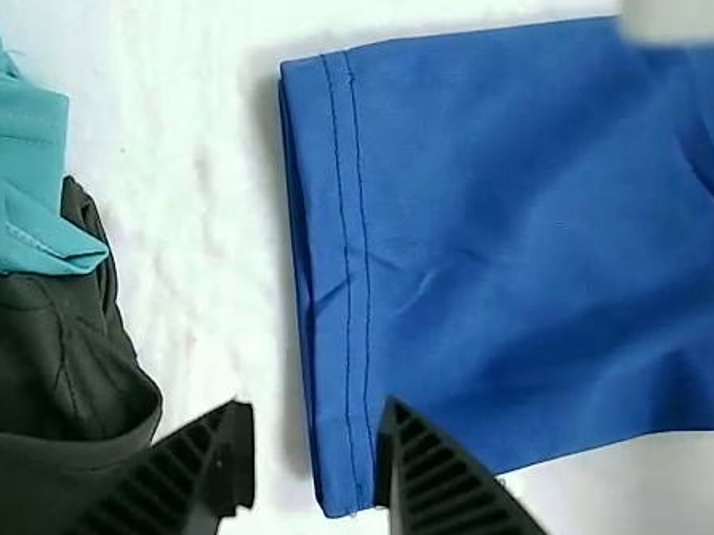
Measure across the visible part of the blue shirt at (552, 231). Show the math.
Actual span: about 14.0 cm
Edge pixels: (532, 26), (574, 451)
Apparent span = sqrt((574 - 532)^2 + (451 - 26)^2) = 427 px
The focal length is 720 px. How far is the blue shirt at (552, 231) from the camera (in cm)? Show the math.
Distance from the camera = focal length * actual span / apparent span = 720 * 14.0 / 427 = 23.6 cm
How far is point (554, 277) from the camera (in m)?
0.246
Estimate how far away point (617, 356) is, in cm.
24.2
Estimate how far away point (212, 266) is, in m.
0.255
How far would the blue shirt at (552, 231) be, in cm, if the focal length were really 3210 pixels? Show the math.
Distance from the camera = focal length * actual span / apparent span = 3210 * 14.0 / 427 = 105.2 cm
